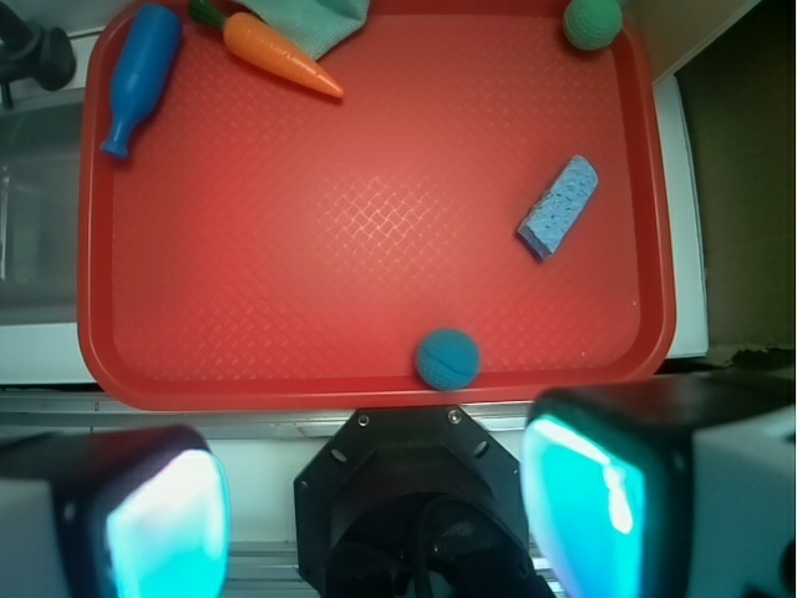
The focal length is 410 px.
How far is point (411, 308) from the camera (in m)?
0.283
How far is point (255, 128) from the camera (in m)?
0.289
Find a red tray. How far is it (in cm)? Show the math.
Position in the image: (375, 361)
Opposite edges: (80, 205), (665, 205)
Size in the image = 665 - 80 = 585 px
Real size ~ 40.8 cm
Depth = focal length * real size / size in the image = 410 * 40.8 / 585 = 28.6 cm
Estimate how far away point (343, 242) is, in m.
0.285
